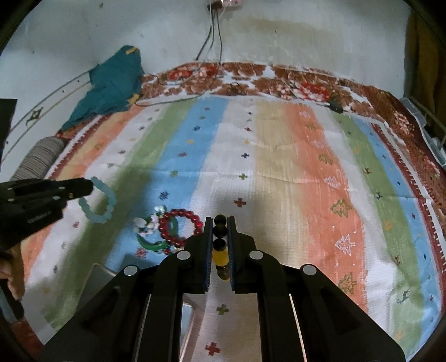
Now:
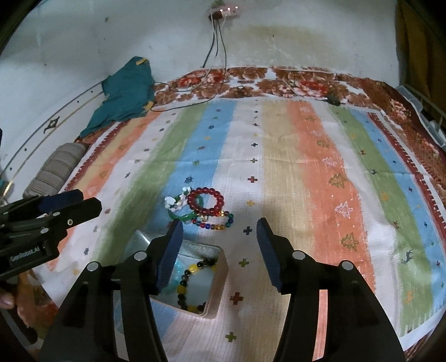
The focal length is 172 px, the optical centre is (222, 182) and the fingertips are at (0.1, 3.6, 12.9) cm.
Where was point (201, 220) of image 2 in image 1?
[175, 251]
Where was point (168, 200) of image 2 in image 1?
[137, 222]
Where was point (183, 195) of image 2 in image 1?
[155, 216]
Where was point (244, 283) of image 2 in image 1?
[221, 334]
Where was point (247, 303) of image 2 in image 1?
[225, 356]
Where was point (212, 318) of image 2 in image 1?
out of view
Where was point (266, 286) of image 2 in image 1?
[246, 341]
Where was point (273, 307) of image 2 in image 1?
[253, 360]
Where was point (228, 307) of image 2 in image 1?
[202, 357]
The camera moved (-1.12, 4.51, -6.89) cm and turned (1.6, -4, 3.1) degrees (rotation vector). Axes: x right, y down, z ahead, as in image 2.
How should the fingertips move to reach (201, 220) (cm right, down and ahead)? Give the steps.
In image 1: (175, 251)
Lens distortion: too large to triangulate
Depth ≈ 30.7 cm
Right of the camera ≈ -3.8 cm
Down from the camera ≈ 7.0 cm
From the fingertips = (right, down, depth) - fingertips = (-3.8, 7.0, 30.7) - (0.1, 3.6, 12.9) = (-3.9, 3.4, 17.8) cm
If I closed now, would that point be between the fingertips? no
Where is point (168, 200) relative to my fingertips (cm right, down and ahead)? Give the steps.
In image 1: (137, 222)
Lens distortion: too large to triangulate
Depth ≈ 33.3 cm
Right of the camera ≈ -10.9 cm
Down from the camera ≈ 3.7 cm
From the fingertips = (right, down, depth) - fingertips = (-10.9, 3.7, 33.3) - (0.1, 3.6, 12.9) = (-11.0, 0.1, 20.4) cm
If I closed now, would that point be between the fingertips? no
